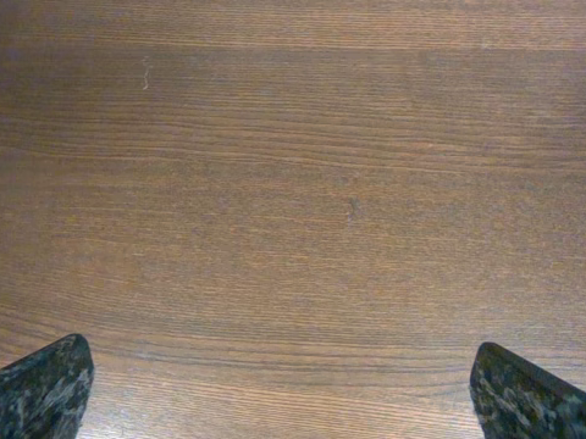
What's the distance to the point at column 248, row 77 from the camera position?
34.3 cm.
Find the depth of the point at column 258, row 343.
30.6 cm.
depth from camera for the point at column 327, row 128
32.8 cm.
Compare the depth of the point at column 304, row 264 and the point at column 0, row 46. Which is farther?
The point at column 0, row 46.
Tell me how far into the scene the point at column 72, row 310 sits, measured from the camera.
32.5 cm.
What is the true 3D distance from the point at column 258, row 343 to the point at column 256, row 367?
1.8 cm.
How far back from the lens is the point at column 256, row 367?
30.3 cm.
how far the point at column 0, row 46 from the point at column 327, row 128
32.6 cm.
